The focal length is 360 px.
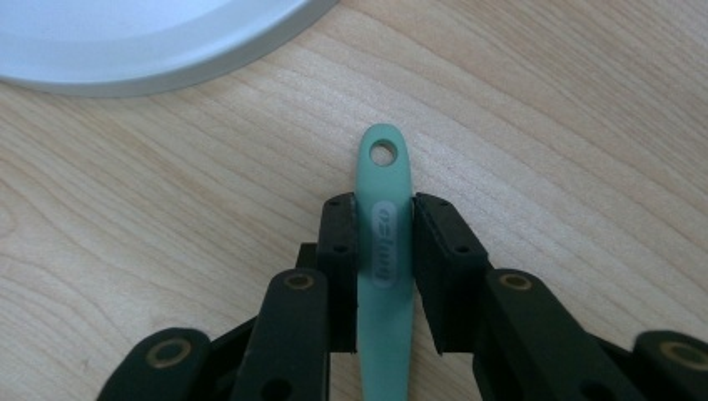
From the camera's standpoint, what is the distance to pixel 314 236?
112mm

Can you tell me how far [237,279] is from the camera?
11.3cm

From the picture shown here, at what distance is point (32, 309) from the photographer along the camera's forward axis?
114mm

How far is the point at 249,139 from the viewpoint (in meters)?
0.112

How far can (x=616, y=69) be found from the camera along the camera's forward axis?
4.32 inches

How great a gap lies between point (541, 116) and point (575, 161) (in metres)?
0.017

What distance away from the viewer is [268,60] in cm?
11.1

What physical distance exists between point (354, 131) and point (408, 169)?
0.086 ft

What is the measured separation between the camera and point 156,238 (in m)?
0.113

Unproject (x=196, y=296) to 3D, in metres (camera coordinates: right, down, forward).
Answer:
(-0.049, 0.030, 0.113)

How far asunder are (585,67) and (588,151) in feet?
0.084

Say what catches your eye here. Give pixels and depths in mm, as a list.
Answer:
- wooden table [585, 126]: 110 mm
- mint-green handle [384, 192]: 90 mm

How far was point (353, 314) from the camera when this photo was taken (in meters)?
0.074

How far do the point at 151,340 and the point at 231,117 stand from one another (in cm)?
7.2

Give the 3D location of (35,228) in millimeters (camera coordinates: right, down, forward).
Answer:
(-100, 9, 114)
